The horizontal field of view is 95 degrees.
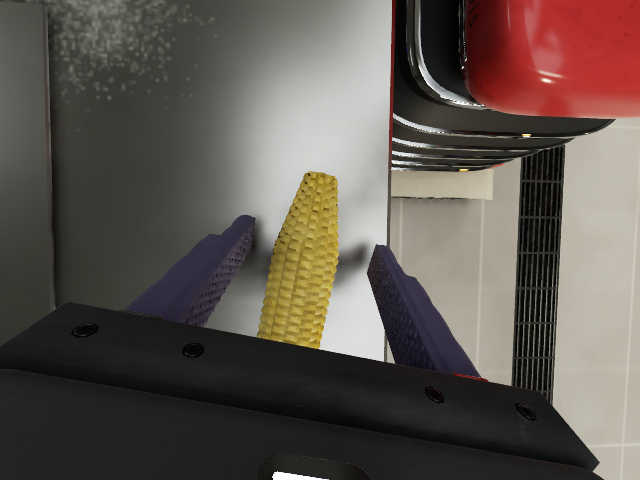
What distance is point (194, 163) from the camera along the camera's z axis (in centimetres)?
22.4

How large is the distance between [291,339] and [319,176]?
0.356 feet

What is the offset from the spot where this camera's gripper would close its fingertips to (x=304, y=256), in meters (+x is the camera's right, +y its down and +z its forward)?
(-0.005, 0.006, -0.022)

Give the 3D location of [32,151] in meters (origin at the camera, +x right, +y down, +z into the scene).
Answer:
(-0.208, -0.064, 0.212)

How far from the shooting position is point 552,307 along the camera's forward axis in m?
1.196

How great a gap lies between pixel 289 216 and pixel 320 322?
0.249 ft

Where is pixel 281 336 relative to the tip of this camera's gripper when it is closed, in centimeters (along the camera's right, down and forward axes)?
(-2.0, 5.8, -1.8)

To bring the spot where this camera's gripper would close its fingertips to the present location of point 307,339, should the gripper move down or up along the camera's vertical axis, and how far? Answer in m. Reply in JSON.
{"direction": "down", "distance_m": 0.061}

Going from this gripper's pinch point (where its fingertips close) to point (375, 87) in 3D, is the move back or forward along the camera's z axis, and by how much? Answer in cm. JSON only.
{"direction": "forward", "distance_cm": 2.2}

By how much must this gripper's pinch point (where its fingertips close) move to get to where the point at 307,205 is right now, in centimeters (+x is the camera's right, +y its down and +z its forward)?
(-0.3, -2.7, -1.4)

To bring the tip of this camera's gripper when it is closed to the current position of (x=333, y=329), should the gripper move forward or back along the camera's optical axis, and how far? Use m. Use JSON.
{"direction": "forward", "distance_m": 0.029}

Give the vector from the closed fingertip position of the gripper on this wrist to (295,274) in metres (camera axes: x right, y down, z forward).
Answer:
(-0.011, 0.018, -0.020)

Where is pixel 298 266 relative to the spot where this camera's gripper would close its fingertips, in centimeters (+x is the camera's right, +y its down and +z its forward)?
(-0.9, 1.3, -2.0)

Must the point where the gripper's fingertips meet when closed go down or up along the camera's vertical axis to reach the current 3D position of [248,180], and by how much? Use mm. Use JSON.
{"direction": "up", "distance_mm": 50}

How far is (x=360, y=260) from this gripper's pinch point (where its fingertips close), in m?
0.048

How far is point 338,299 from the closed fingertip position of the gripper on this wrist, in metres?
0.055

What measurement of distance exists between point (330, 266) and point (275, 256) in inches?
1.50

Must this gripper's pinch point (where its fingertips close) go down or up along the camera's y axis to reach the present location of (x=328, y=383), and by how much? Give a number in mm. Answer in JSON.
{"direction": "down", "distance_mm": 29}

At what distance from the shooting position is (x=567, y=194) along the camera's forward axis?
1.179 m

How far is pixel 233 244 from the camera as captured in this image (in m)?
0.152
